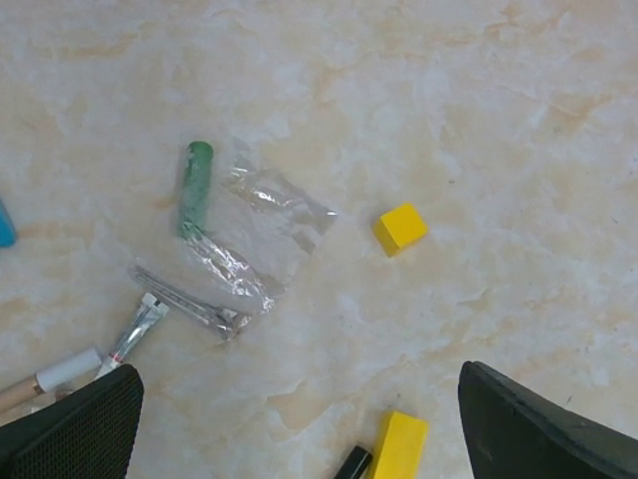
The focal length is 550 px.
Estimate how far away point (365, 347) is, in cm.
37.7
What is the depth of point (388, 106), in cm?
41.9
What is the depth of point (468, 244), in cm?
40.0
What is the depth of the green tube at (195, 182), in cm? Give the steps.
Real span ~ 6.9 cm
Edges: (189, 237), (201, 141)
Apparent span = sqrt((201 - 189)**2 + (237 - 141)**2) = 97 px
Depth = focal length * real span / apparent span = 550 * 6.9 / 97 = 39.1 cm
